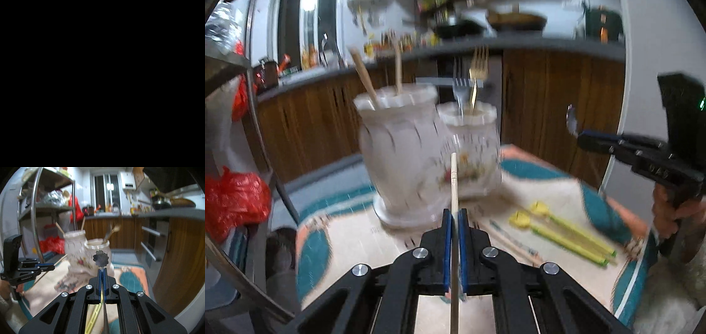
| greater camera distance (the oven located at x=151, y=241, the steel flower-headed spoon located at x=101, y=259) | oven |
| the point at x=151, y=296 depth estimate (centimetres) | 58 |
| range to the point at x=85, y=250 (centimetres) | 24 |
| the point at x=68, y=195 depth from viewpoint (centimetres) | 101 |
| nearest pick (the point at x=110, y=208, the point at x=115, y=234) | point at x=115, y=234 |
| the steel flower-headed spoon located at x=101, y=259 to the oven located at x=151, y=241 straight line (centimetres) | 79 |
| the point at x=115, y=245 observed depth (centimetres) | 162 |
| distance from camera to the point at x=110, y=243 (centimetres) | 162 |
